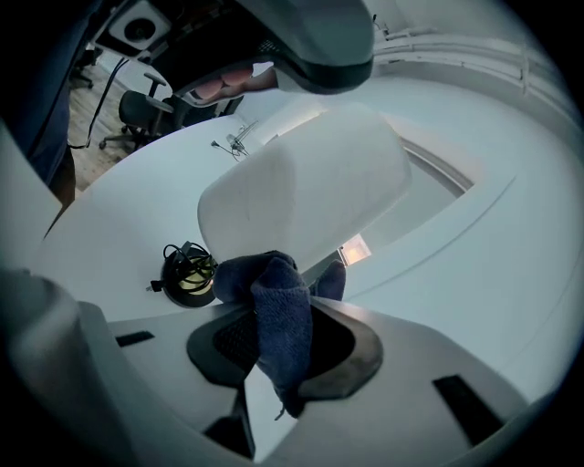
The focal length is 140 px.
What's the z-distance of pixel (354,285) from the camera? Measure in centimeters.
Around 40.7 cm.
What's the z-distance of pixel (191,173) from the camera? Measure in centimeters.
Around 40.3 cm.
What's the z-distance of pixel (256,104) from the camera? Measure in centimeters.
Around 157.0 cm.
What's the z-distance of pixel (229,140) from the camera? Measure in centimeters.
Around 80.9 cm.
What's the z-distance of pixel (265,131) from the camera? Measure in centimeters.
Around 185.2 cm.
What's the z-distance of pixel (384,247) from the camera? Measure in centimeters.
Around 40.2 cm.
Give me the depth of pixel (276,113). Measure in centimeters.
Around 168.6 cm.
